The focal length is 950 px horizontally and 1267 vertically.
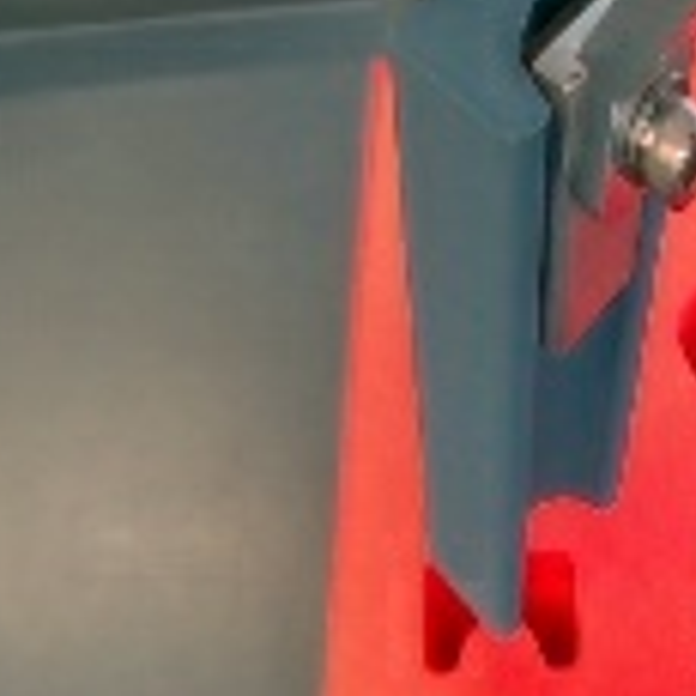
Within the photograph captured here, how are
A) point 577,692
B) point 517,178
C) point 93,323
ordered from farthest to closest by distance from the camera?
point 93,323, point 577,692, point 517,178

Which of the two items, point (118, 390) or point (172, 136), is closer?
point (118, 390)

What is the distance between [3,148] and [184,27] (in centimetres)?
9.8

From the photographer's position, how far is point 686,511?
10.04 inches

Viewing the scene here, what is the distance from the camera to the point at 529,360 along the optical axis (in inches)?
5.54

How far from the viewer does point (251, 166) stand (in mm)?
435

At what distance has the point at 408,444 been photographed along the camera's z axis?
284 mm

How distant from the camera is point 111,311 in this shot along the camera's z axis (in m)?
0.404

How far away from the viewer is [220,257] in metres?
0.409

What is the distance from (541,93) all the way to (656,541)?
0.160 m

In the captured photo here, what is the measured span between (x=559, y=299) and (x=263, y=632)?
20.5cm

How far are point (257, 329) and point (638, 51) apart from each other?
286mm

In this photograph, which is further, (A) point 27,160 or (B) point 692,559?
(A) point 27,160

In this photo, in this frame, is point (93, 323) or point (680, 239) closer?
point (680, 239)

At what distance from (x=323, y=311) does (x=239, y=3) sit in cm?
16.8

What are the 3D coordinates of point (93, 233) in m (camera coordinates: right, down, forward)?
(-0.109, -0.037, 0.430)

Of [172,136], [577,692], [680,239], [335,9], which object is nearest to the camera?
[577,692]

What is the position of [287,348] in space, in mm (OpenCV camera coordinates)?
(-23, 0, 378)

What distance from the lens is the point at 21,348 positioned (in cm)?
40.3

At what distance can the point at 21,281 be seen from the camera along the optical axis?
1.384ft

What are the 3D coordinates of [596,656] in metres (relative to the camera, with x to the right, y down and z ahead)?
(0.065, 0.061, 0.240)

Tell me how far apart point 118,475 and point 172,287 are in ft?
0.234

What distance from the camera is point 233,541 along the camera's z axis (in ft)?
1.108
